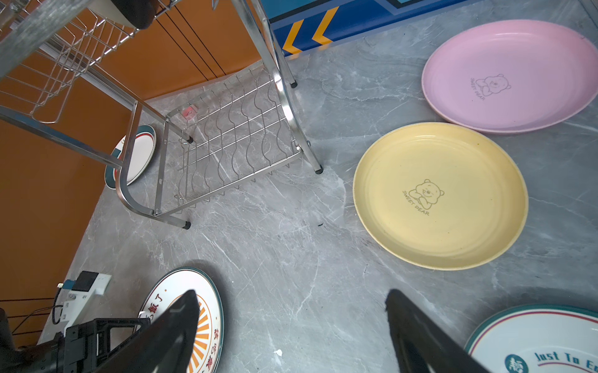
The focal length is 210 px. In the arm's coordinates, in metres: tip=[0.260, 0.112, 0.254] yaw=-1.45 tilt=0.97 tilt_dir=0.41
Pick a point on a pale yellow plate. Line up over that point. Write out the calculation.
Pale yellow plate: pixel (441, 191)
Where the gripper would land: (355, 290)
Gap right in the picture ≈ 0.135 m
Gap up in the picture ≈ 0.120 m
Picture right, in the arm's axes = (cos(yaw), sin(yaw)) = (cos(-1.45), sin(-1.45)) = (0.121, -0.993)
Picture up, in the arm's axes = (-sin(yaw), cos(yaw)) = (0.993, 0.121)
Move = gap right × picture right + gap up × picture up = 0.135 × (0.121, -0.993) + 0.120 × (0.993, 0.121) = (0.135, -0.120) m
New position = tip + move = (0.260, 0.112) + (0.135, -0.120) = (0.395, -0.008) m
Distance to move = √(0.135² + (-0.120)²) = 0.181 m
Lined up before moving (within 0.02 m)? 0.181 ≥ 0.02, so no
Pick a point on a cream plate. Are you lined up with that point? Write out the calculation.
Cream plate: pixel (183, 278)
Where the gripper would land: (355, 290)
Gap right in the picture ≈ -0.323 m
Gap up in the picture ≈ 0.020 m
Picture right, in the arm's axes = (cos(yaw), sin(yaw)) = (cos(-1.45), sin(-1.45)) = (0.121, -0.993)
Picture up, in the arm's axes = (-sin(yaw), cos(yaw)) = (0.993, 0.121)
Move = gap right × picture right + gap up × picture up = -0.323 × (0.121, -0.993) + 0.020 × (0.993, 0.121) = (-0.019, 0.323) m
New position = tip + move = (0.260, 0.112) + (-0.019, 0.323) = (0.241, 0.435) m
Distance to move = √((-0.019)² + 0.323²) = 0.324 m
Lined up (within 0.02 m)? 0.324 ≥ 0.02, so no
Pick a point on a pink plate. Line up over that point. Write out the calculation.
Pink plate: pixel (509, 78)
Where the gripper would land: (355, 290)
Gap right in the picture ≈ 0.266 m
Gap up in the picture ≈ 0.273 m
Picture right, in the arm's axes = (cos(yaw), sin(yaw)) = (cos(-1.45), sin(-1.45)) = (0.121, -0.993)
Picture up, in the arm's axes = (-sin(yaw), cos(yaw)) = (0.993, 0.121)
Move = gap right × picture right + gap up × picture up = 0.266 × (0.121, -0.993) + 0.273 × (0.993, 0.121) = (0.303, -0.231) m
New position = tip + move = (0.260, 0.112) + (0.303, -0.231) = (0.563, -0.119) m
Distance to move = √(0.303² + (-0.231)²) = 0.381 m
Lined up before moving (within 0.02 m)? 0.381 ≥ 0.02, so no
